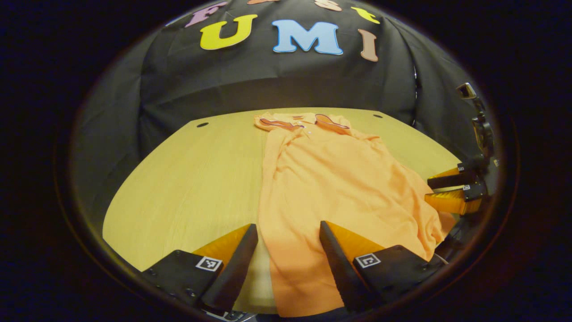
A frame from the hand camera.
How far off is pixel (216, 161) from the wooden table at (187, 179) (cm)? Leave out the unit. 8.3
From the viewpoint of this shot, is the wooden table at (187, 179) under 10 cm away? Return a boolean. false
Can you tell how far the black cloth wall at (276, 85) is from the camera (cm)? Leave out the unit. 64.8
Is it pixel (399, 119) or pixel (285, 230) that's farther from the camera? pixel (399, 119)
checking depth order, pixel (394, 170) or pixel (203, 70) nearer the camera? pixel (394, 170)
